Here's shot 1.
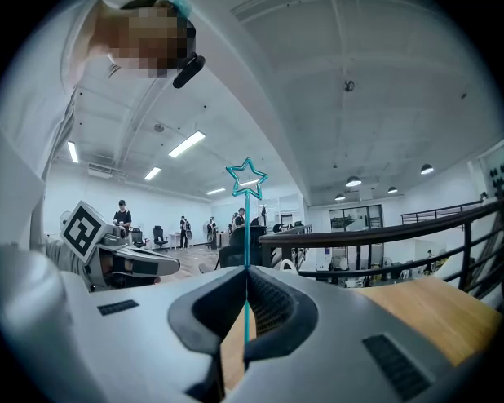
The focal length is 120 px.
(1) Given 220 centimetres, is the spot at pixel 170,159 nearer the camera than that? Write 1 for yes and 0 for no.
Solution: 0
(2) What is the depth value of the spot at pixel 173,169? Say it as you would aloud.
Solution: four hundred fifty-two centimetres
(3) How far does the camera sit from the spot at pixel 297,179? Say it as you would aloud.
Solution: two hundred eighty-eight centimetres
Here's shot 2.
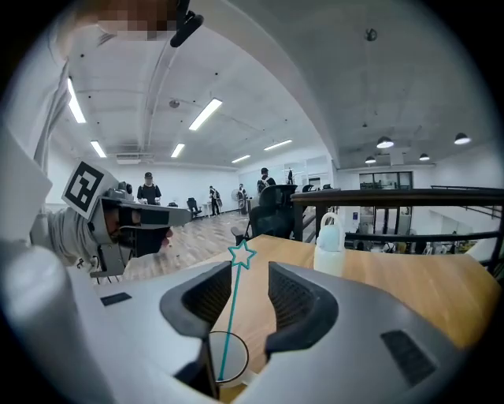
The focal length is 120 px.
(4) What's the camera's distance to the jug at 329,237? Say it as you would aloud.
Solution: twenty-five centimetres
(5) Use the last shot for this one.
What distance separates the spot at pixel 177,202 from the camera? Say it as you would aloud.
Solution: four hundred eighty centimetres
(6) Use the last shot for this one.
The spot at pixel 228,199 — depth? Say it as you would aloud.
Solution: six hundred one centimetres
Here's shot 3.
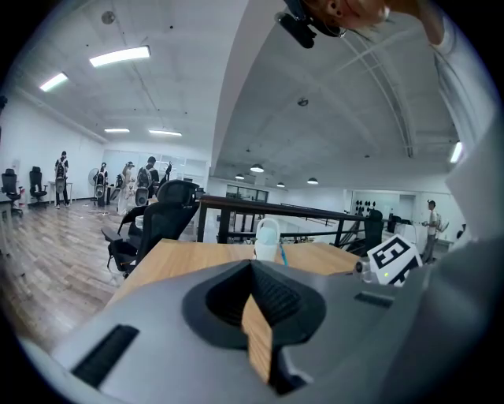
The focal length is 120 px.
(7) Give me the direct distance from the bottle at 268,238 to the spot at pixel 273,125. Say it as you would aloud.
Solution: three hundred ninety centimetres
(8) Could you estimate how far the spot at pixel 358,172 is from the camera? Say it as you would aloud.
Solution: four hundred twenty-seven centimetres
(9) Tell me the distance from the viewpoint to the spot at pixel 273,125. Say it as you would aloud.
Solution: three hundred thirty-one centimetres
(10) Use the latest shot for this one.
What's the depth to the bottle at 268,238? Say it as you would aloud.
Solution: forty-one centimetres
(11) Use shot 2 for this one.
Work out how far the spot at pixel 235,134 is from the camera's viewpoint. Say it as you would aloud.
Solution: four hundred thirty-five centimetres
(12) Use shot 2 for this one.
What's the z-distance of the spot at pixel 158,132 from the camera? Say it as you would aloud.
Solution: three hundred twelve centimetres
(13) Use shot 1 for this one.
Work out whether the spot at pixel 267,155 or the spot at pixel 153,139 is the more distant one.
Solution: the spot at pixel 267,155
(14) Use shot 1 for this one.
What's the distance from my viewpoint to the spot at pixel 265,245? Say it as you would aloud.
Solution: seventy-nine centimetres
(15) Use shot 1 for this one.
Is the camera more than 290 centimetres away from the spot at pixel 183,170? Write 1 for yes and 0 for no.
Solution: 1
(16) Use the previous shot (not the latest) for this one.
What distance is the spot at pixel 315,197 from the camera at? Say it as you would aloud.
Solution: sixty-two centimetres
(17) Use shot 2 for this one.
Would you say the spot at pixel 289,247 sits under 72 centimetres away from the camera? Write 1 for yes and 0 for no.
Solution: 1
